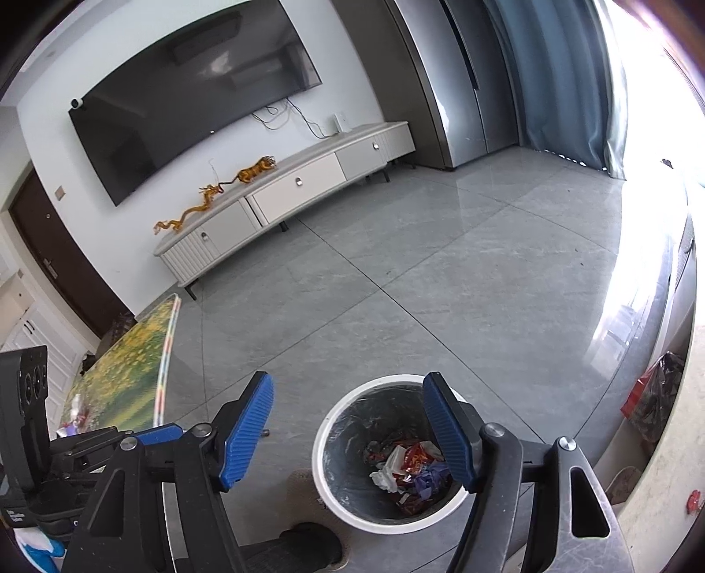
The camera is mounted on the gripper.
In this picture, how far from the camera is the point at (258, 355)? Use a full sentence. The z-distance from the camera to the point at (258, 355) is 0.972 meters.
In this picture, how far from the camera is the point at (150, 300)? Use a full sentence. The z-distance from the camera to the point at (150, 300) is 1.649 meters.
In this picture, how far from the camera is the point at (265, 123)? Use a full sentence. The z-distance from the camera to the point at (265, 123) is 1.423 meters.
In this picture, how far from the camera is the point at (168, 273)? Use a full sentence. The z-distance from the camera to the point at (168, 273) is 1.621 meters.
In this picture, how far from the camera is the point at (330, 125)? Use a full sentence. The z-distance from the camera to the point at (330, 125) is 1.612 meters.
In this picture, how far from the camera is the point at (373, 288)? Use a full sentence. The z-distance from the camera to the point at (373, 288) is 1.005 meters.
